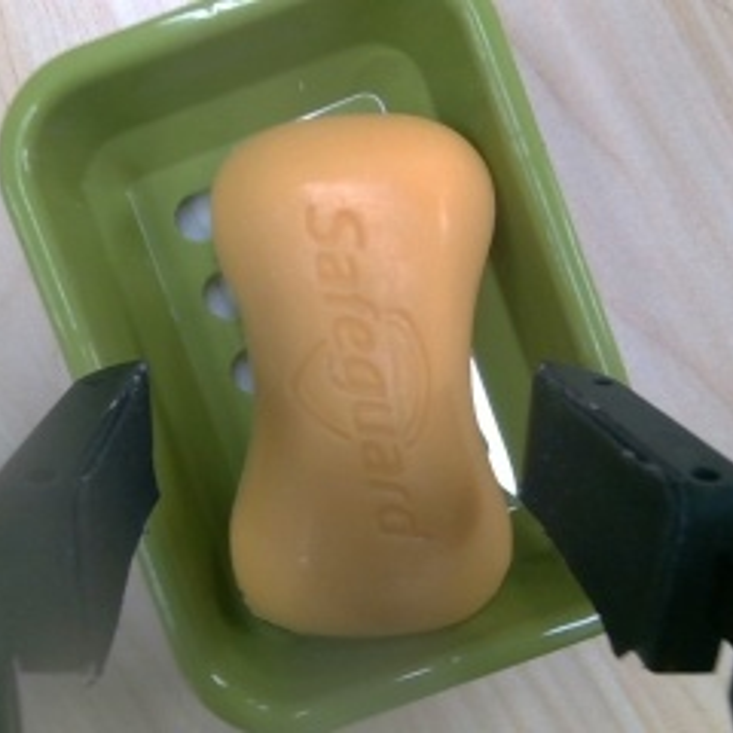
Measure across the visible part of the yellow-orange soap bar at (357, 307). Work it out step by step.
Physical size ≈ 8.8 cm
Edge pixels: (348, 116), (373, 632)
Apparent size = √((373 - 348)² + (632 - 116)²) = 517 px
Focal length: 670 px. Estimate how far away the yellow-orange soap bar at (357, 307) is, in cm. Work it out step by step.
Distance from the camera = focal length × physical size / apparent size = 670 × 8.8 / 517 = 11.4 cm
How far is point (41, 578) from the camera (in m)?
0.067
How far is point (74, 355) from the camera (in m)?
0.118
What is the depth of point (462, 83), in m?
0.122
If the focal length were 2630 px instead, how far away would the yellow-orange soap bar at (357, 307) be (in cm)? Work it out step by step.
Distance from the camera = focal length × physical size / apparent size = 2630 × 8.8 / 517 = 44.8 cm
